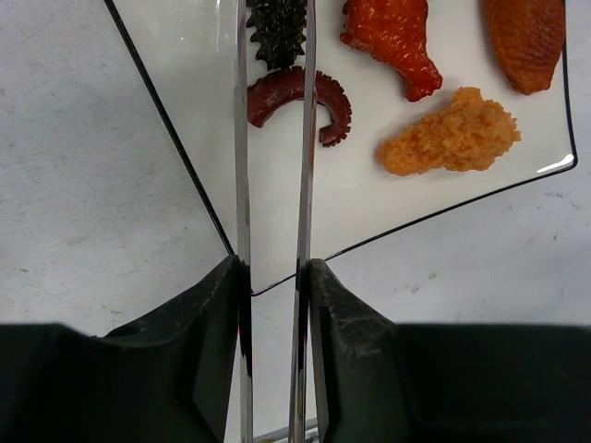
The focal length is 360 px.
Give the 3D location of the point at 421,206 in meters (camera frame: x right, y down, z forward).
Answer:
(0.083, -0.012, 0.227)

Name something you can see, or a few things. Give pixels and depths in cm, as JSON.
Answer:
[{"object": "dark spiky stick", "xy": [278, 31], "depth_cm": 16.9}]

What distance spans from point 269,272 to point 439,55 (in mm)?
157

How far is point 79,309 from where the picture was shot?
22.8cm

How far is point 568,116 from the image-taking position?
210mm

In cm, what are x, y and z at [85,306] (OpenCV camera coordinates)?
(-12.9, 5.2, 22.8)

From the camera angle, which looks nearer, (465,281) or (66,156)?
(66,156)

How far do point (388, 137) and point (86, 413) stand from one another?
200mm

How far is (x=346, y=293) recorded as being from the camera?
10.3 cm

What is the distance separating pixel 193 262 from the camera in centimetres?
22.9

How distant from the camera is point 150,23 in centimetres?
16.8

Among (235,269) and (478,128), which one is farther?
(478,128)

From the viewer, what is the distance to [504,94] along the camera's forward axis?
0.207 metres

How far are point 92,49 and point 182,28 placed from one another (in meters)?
0.046

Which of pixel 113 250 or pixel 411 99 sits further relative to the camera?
pixel 113 250

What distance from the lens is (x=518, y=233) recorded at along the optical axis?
0.872 feet

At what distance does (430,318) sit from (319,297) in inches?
8.61

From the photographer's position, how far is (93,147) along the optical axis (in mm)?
192
